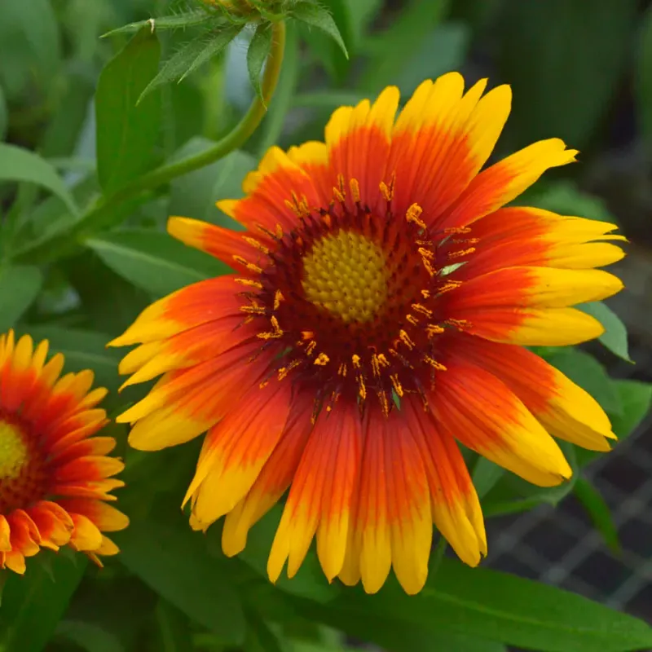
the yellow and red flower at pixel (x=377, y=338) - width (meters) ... 0.080
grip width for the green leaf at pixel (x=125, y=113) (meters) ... 0.011
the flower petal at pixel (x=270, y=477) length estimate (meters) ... 0.027
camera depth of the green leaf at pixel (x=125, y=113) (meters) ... 0.229
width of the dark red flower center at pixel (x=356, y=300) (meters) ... 0.034
